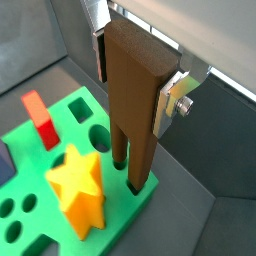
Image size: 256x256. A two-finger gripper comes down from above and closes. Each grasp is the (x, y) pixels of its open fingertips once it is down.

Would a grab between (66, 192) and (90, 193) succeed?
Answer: No

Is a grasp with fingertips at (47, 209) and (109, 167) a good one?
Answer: Yes

